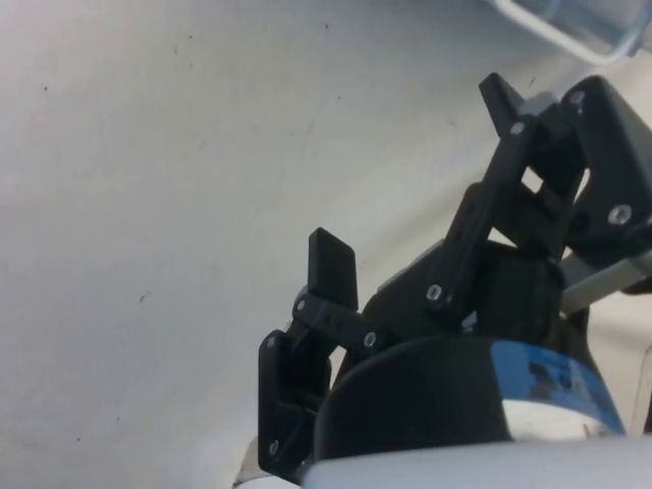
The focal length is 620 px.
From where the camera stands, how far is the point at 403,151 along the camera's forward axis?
574 mm

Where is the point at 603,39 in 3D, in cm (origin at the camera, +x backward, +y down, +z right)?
(-44.5, -15.4, 19.6)

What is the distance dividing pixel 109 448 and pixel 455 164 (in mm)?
514

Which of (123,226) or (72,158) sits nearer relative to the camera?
(72,158)

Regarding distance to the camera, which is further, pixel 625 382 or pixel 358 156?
pixel 625 382

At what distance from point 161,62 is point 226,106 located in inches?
2.49

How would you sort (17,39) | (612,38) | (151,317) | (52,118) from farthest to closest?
(151,317)
(52,118)
(17,39)
(612,38)

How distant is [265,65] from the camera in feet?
1.737

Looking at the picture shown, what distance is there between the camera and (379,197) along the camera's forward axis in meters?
0.595

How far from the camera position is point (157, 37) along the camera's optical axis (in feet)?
1.686

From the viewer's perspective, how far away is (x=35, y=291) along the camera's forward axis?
625 millimetres

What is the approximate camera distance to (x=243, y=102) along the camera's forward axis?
54.4 cm

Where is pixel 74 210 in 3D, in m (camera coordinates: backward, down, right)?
(-0.584, -0.042, -0.237)

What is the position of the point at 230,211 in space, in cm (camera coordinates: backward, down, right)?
(-59.4, -4.2, -9.4)

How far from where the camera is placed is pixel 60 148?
0.554 metres

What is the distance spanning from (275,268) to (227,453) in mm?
266

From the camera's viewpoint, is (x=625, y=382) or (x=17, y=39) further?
(x=625, y=382)

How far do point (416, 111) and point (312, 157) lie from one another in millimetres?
102

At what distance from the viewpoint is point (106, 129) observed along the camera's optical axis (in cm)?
54.8

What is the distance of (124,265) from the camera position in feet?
2.022

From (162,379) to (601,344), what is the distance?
49.2cm

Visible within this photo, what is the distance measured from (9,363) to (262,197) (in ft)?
1.096

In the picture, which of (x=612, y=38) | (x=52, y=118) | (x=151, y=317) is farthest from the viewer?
(x=151, y=317)
